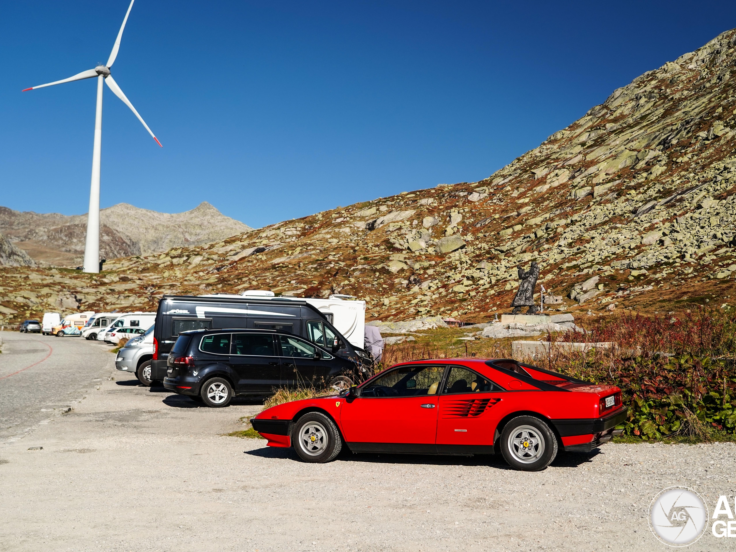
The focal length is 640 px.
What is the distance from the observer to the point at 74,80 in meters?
60.1

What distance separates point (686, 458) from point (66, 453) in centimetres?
865

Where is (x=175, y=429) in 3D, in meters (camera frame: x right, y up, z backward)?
(-3.53, -2.82, -11.82)

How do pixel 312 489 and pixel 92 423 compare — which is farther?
pixel 92 423

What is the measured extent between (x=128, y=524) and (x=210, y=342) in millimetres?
9354

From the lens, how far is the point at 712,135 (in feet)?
215

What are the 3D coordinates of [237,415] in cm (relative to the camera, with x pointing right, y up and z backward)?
(-275, -295, -1359)

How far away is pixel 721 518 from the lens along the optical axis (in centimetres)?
553

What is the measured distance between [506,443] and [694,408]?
345 cm

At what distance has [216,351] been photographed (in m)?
15.0

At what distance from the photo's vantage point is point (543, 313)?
116 ft

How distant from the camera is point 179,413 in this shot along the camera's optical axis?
13.9 meters

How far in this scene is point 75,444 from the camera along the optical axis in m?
10.3

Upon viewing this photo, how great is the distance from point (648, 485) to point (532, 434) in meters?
1.44

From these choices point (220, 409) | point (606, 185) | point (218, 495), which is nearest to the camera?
point (218, 495)

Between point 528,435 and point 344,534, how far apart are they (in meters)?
3.21

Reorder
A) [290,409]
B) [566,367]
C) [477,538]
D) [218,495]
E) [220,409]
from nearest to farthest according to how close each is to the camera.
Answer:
1. [477,538]
2. [218,495]
3. [290,409]
4. [566,367]
5. [220,409]

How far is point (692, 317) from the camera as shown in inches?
846

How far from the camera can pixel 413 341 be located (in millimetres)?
25942

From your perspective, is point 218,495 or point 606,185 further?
point 606,185

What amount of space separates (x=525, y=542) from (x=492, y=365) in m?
3.45

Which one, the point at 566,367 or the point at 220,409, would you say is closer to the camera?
the point at 566,367

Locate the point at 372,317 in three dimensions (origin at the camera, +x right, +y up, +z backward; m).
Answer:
(0.38, -3.28, -50.63)
